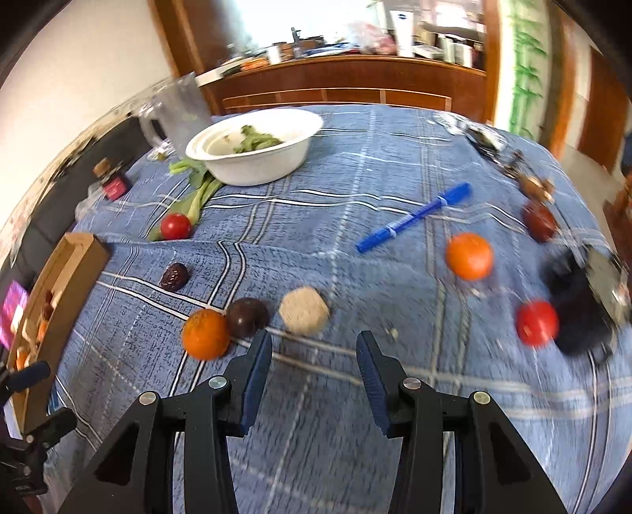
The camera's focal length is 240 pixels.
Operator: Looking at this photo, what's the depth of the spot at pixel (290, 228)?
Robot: About 19.7 cm.
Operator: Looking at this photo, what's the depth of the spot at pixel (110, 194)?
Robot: About 33.1 cm.
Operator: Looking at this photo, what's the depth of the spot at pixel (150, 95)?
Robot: About 22.9 cm.
